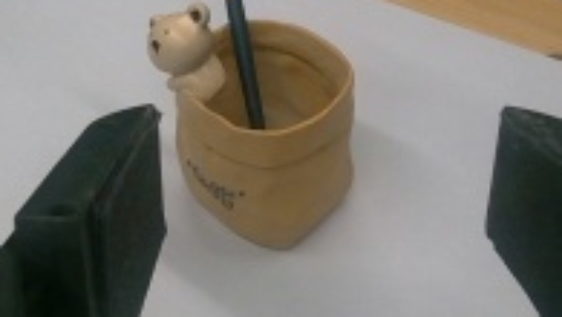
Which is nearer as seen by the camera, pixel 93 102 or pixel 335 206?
pixel 335 206

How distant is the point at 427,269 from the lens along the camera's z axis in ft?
0.925

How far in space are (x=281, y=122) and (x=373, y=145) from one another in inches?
2.10

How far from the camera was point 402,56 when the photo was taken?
1.263ft

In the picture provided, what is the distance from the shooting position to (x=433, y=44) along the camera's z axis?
390 millimetres

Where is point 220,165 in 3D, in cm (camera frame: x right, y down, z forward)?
(-2.5, 0.3, 25.9)

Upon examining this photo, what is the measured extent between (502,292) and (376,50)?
0.175 metres

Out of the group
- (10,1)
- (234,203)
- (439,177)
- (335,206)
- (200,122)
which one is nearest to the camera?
(200,122)

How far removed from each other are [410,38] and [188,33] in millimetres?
195

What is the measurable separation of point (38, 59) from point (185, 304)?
214 millimetres

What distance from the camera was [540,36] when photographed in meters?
0.426

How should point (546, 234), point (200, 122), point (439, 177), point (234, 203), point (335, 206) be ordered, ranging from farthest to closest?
point (439, 177)
point (335, 206)
point (234, 203)
point (200, 122)
point (546, 234)

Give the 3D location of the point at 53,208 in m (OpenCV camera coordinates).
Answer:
(-0.026, 0.006, 0.072)

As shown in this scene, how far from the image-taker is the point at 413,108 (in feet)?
1.156

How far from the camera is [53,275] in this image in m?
0.072

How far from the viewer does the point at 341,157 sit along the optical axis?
27.3 cm

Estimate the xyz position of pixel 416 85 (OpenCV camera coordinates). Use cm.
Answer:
(7.9, -4.3, 36.6)

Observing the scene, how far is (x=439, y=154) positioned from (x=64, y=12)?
0.279 metres

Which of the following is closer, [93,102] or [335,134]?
[335,134]

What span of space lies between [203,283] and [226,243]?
23 millimetres

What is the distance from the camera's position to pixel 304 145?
0.246 meters

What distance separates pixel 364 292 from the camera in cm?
27.6

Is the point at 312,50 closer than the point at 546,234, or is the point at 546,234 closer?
the point at 546,234
